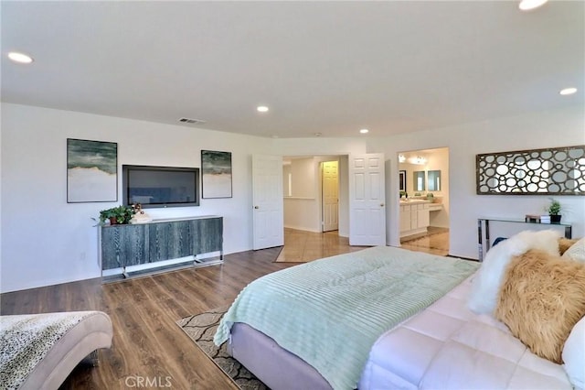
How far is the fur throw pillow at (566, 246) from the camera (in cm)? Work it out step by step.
Endpoints: (560, 255), (578, 239)
True size ≈ 14.9 cm
Size in the image = √((578 − 560)² + (255 − 239)²) = 24 px
Focal length ≈ 290 px
Distance = focal length × true size ÷ size in the image = 290 × 14.9 ÷ 24 = 180.0 cm
